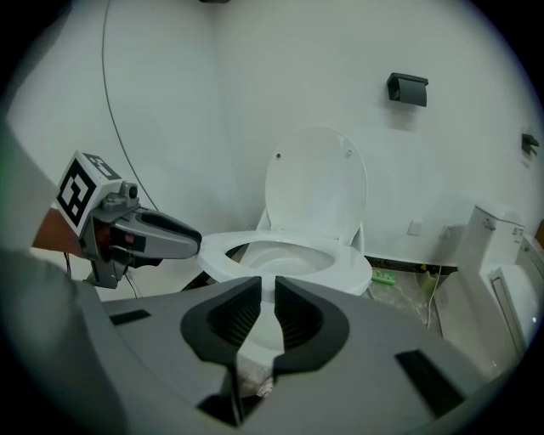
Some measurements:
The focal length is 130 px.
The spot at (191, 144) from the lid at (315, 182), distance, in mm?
752 mm.
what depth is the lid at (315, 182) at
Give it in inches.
17.0 in.
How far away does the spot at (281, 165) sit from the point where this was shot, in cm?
47.0 cm.
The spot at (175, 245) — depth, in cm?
12.6 cm.
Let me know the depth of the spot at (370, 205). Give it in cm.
60.9 cm.
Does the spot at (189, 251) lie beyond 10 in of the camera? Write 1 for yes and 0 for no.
0
